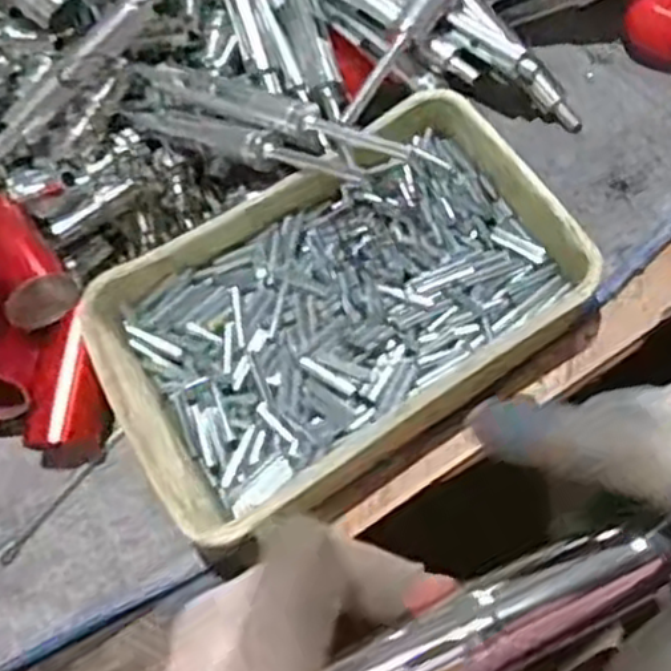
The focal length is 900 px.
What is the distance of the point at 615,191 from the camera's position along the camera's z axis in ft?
1.424

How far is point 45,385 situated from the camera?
0.430 metres

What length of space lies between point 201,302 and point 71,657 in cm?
14.9

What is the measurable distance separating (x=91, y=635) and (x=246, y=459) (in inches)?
3.47

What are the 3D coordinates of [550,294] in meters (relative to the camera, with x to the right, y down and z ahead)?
(0.103, -0.020, 0.417)

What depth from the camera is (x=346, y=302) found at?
418 mm

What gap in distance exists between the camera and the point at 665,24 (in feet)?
1.450

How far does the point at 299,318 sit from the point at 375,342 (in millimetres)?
36

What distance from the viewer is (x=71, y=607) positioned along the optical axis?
41.5cm

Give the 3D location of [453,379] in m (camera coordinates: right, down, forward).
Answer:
(0.050, 0.017, 0.376)

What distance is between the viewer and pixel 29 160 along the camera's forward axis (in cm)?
47.7

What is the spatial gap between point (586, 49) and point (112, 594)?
349 mm

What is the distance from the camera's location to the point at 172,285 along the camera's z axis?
1.450 feet

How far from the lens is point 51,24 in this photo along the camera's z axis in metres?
0.465

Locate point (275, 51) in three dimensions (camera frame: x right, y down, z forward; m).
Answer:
(-0.030, -0.149, 0.465)

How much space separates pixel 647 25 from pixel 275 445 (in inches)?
11.37

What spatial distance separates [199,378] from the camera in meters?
0.422

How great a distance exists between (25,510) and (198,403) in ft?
0.287
